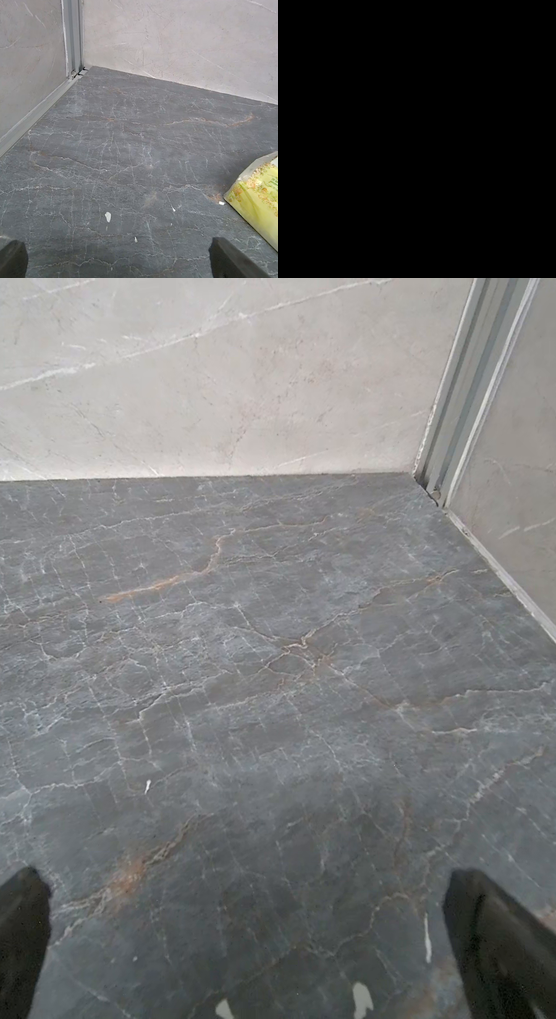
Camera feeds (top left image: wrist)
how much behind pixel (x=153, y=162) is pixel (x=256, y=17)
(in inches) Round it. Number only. 5
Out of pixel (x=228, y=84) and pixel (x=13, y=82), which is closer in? pixel (x=13, y=82)
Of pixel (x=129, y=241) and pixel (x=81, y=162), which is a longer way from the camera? pixel (x=81, y=162)
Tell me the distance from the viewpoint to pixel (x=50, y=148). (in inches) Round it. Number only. 10
